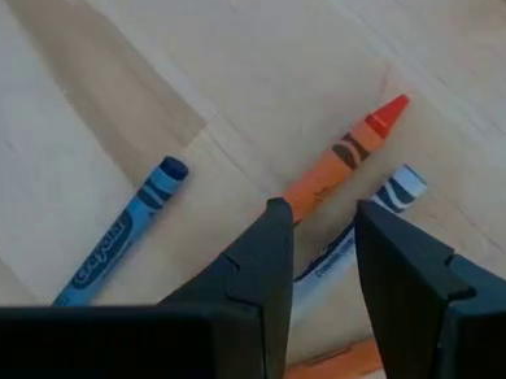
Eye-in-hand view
<question>For alignment with the blue crayon near (125, 231), is a left correction of the hand required? Answer yes or no.</question>
<answer>yes</answer>
<question>How far off is the blue crayon near (125, 231) from whoever took this picture?</question>
<answer>Its depth is about 12.4 cm.</answer>
